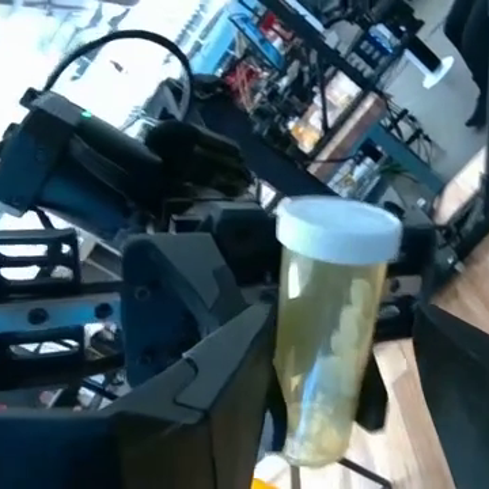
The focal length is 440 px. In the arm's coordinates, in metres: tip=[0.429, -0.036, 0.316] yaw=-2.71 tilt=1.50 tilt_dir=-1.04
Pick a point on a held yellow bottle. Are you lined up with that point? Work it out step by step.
Held yellow bottle: at (329, 338)
Going straight down, the gripper lands at: (351, 324)
Error right in the picture ≈ -0.002 m
Error up in the picture ≈ -0.008 m
Picture right, in the arm's axes = (cos(yaw), sin(yaw)) = (cos(-2.71), sin(-2.71)) = (-0.908, -0.418)
Picture up, in the arm's axes = (-sin(yaw), cos(yaw)) = (0.418, -0.908)
Move = error right * picture right + error up * picture up = -0.002 * (-0.908, -0.418) + (-0.008) * (0.418, -0.908) = (-0.002, 0.008) m
Target = tip + move = (0.429, -0.036) + (-0.002, 0.008) = (0.427, -0.028) m
Distance to move = sqrt((-0.002)^2 + 0.008^2) = 0.008 m
Lined up (within 0.02 m)? 0.008 < 0.02, so yes
